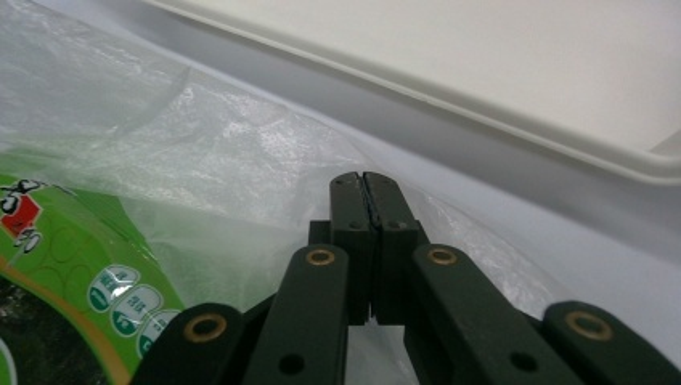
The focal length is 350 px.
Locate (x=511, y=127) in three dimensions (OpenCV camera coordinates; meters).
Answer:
(0.048, -0.018, 0.098)

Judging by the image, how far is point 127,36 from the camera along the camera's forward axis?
0.184 meters

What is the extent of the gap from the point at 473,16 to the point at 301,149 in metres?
0.108

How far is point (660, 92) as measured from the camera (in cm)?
12.6

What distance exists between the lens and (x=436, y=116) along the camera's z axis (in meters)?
0.131

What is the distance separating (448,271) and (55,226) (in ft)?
0.342

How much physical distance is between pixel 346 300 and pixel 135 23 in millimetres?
203

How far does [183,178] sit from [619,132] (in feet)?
0.491

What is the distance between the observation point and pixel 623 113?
12.3 centimetres

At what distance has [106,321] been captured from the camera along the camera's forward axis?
8.3 centimetres

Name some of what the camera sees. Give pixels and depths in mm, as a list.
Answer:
- white bin (497, 71): 140 mm

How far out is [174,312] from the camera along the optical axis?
3.24 inches

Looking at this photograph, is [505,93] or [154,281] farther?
[505,93]

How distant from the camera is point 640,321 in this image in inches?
3.52

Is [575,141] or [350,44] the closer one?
[575,141]

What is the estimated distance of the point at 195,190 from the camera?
11.4cm

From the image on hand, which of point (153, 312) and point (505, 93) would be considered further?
point (505, 93)

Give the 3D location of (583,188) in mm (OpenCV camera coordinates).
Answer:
(77, -1, 109)
